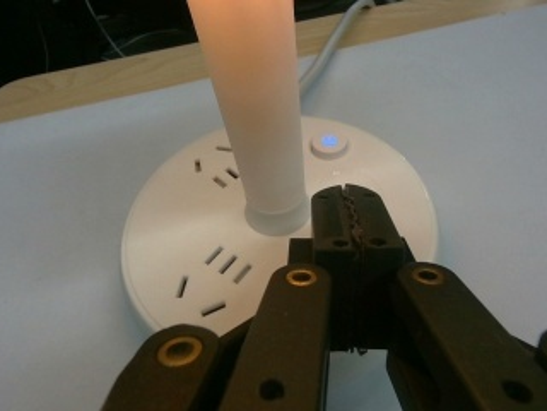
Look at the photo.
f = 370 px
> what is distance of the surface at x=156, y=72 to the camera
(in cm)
31.1 centimetres
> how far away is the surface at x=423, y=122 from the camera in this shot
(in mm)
208 millimetres
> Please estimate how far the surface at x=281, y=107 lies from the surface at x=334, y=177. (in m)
0.057 metres
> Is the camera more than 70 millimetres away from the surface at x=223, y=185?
yes
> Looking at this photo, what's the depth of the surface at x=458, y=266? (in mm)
148 millimetres
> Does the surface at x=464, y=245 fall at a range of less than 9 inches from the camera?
yes
